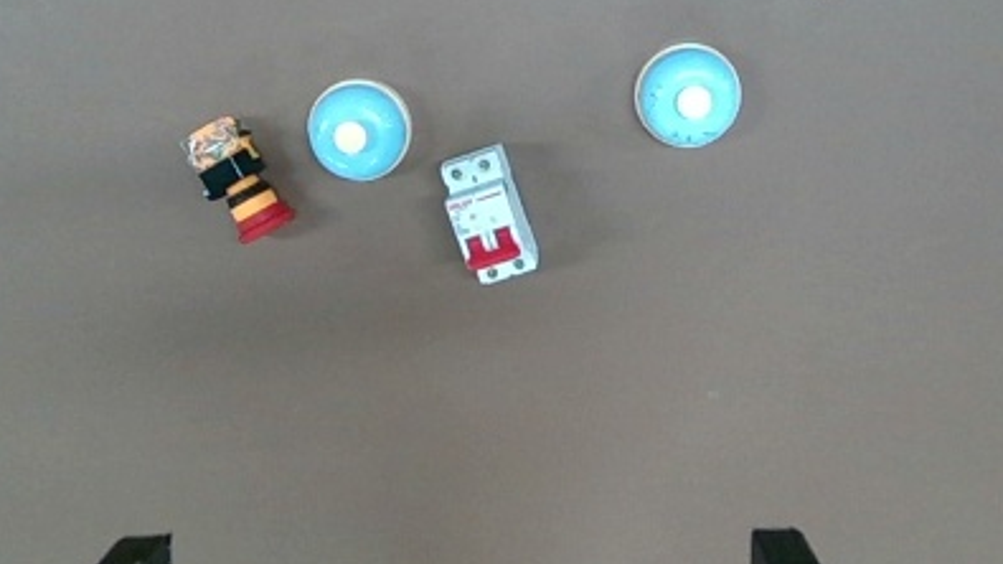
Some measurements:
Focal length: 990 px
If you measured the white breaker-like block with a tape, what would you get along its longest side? 7.4 centimetres
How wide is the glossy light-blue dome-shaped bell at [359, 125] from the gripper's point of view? 6.1 centimetres
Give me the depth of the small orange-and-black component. 60.4 centimetres
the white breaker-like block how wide 4.3 centimetres
